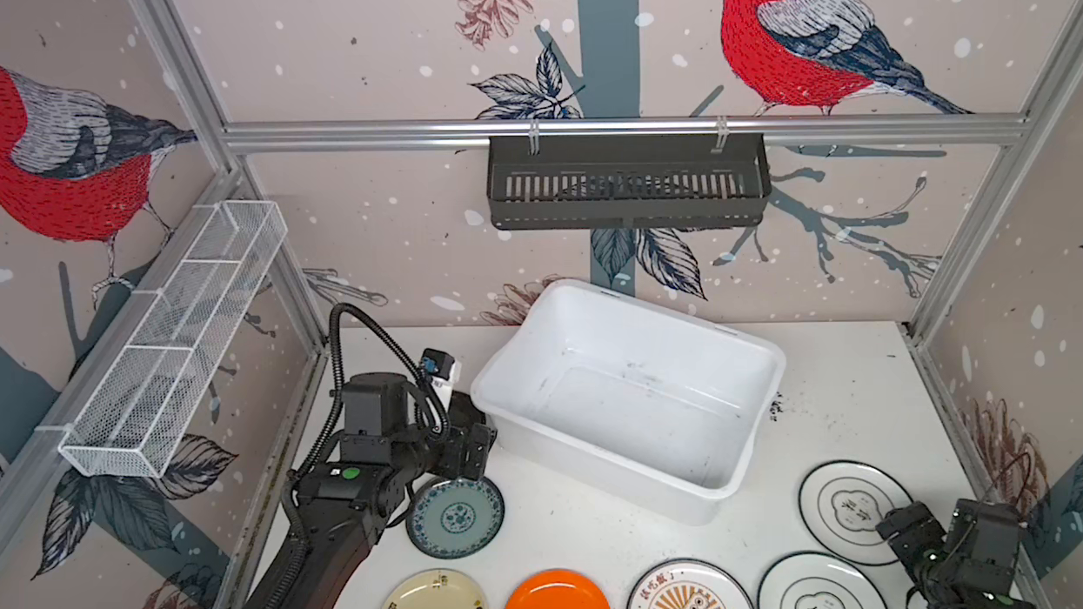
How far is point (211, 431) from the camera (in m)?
0.963
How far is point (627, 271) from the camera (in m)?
1.183
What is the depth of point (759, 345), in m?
1.020
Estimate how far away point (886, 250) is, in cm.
114.2
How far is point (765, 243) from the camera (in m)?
1.142
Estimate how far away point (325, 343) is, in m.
1.265
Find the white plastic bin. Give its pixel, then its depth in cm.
(653, 403), 112.8 cm
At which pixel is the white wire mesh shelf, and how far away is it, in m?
(193, 293), 0.854 m
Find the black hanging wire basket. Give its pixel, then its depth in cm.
(600, 182), 107.1 cm
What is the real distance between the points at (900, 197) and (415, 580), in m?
0.990
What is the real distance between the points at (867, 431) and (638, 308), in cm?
44.7
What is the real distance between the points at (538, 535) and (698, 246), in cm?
58.0
